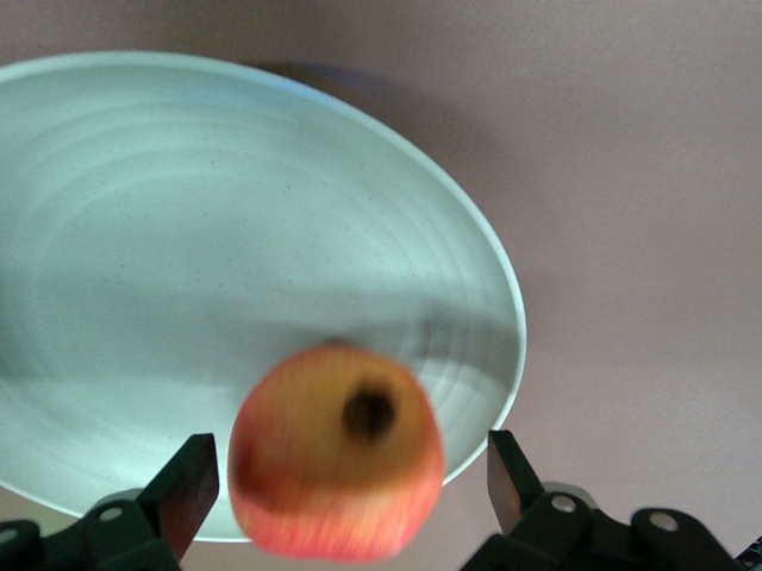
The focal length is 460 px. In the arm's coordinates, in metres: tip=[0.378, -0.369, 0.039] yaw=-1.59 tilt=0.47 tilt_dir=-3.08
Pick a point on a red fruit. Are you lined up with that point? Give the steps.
Red fruit: pixel (338, 452)
Where the gripper would land: (353, 454)
Error right in the image ≈ -0.004 m
Error up in the image ≈ 0.016 m
Image right, in the arm's axes = (cos(yaw), sin(yaw)) = (cos(-1.59), sin(-1.59)) = (-0.019, -1.000)
Image up, in the arm's axes = (-sin(yaw), cos(yaw)) = (1.000, -0.019)
Move = error right × image right + error up × image up = -0.004 × (-0.019, -1.000) + 0.016 × (1.000, -0.019) = (0.016, 0.004) m
New position = tip + move = (0.378, -0.369) + (0.016, 0.004) = (0.394, -0.365) m
Length of the move = √(0.016² + 0.004²) = 0.016 m
Lined up (within 0.02 m)? 0.016 < 0.02, so yes
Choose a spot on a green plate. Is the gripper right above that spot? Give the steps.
Green plate: pixel (156, 261)
Where the gripper would land: (353, 454)
Error right in the image ≈ -0.065 m
Error up in the image ≈ 0.061 m
Image right, in the arm's axes = (cos(yaw), sin(yaw)) = (cos(-1.59), sin(-1.59)) = (-0.019, -1.000)
Image up, in the arm's axes = (-sin(yaw), cos(yaw)) = (1.000, -0.019)
Move = error right × image right + error up × image up = -0.065 × (-0.019, -1.000) + 0.061 × (1.000, -0.019) = (0.062, 0.064) m
New position = tip + move = (0.378, -0.369) + (0.062, 0.064) = (0.440, -0.305) m
Length of the move = √(0.062² + 0.064²) = 0.089 m
Lined up (within 0.02 m)? 0.089 ≥ 0.02, so no
